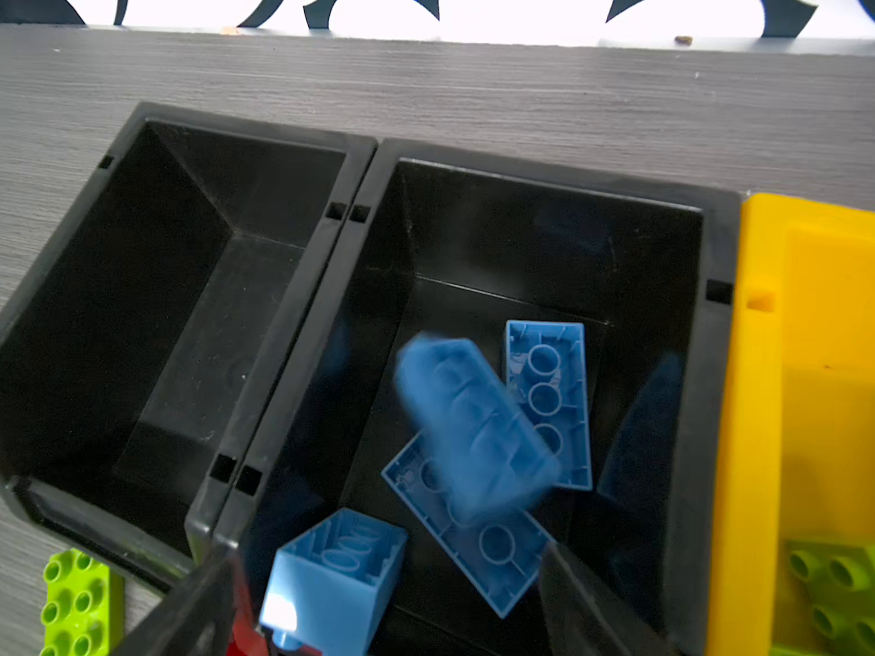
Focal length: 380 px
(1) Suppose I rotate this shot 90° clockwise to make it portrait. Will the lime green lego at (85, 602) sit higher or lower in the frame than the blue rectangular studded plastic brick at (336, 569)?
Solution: Higher
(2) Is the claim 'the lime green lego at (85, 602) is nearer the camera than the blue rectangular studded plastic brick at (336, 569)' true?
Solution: No
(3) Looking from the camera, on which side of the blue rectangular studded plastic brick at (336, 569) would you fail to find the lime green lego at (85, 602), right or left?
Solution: Right
